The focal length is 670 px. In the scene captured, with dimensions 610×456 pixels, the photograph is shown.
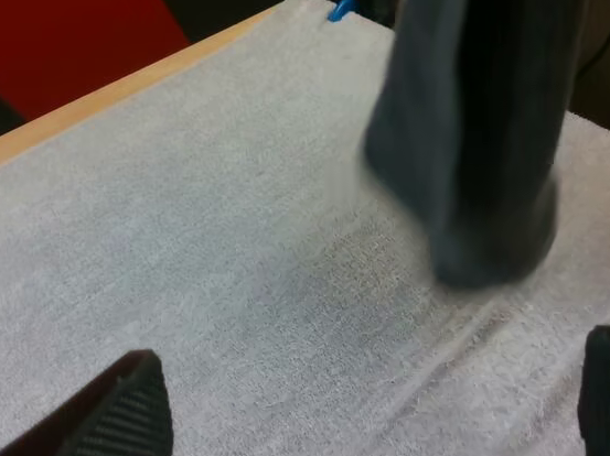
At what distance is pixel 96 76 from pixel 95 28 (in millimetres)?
77

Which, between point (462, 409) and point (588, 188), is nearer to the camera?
point (462, 409)

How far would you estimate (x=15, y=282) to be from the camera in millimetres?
549

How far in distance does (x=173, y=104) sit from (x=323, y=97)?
0.517 feet

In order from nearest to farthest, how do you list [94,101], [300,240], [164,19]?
[300,240] → [94,101] → [164,19]

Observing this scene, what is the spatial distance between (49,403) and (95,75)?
0.709 m

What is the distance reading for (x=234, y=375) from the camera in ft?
1.579

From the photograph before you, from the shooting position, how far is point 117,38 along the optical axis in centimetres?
105.9

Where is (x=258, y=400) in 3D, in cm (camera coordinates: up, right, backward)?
(-11.9, -3.2, -46.7)

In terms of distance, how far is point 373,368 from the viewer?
18.94 inches

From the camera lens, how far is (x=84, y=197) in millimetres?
616

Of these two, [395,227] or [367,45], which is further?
[367,45]

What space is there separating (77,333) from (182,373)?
0.091 meters

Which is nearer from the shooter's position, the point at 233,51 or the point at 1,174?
the point at 1,174

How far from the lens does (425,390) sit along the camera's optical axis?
467 mm

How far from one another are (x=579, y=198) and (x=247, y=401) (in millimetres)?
351

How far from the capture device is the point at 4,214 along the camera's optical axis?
0.604 m

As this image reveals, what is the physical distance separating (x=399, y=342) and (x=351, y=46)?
421 mm

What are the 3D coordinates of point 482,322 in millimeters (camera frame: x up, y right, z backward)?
(-72, 135, -507)

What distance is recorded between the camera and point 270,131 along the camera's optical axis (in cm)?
68.0

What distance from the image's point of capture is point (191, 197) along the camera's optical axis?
614 millimetres

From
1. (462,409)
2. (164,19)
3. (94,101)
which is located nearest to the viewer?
(462,409)

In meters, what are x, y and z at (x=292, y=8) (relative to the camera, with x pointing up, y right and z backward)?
(0.278, -0.015, -0.854)
